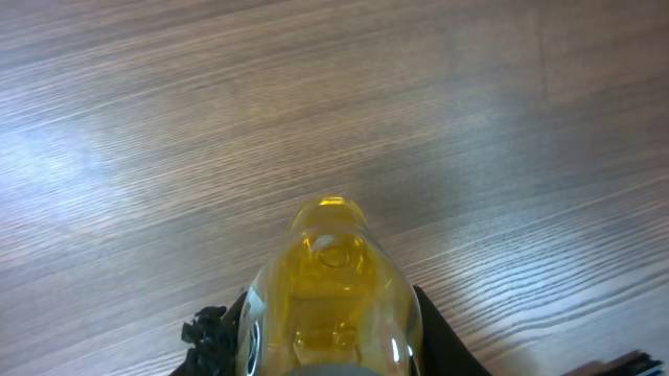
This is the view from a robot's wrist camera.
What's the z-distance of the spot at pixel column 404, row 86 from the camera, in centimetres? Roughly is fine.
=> The depth is 33 cm.
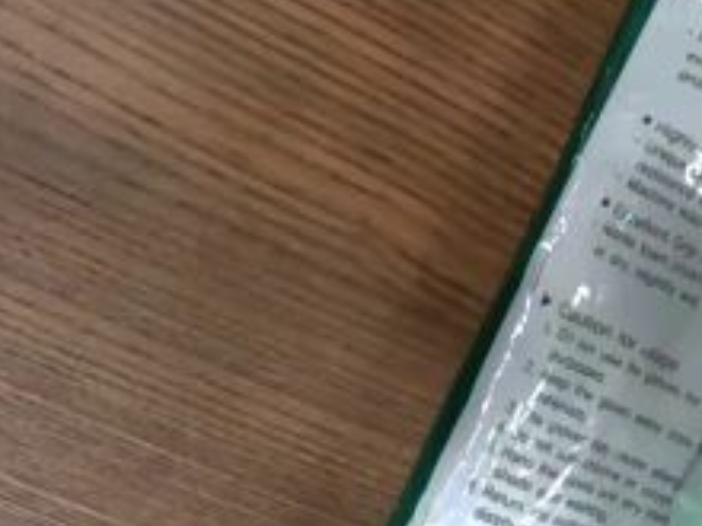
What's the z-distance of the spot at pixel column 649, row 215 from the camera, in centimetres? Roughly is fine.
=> The depth is 17 cm.
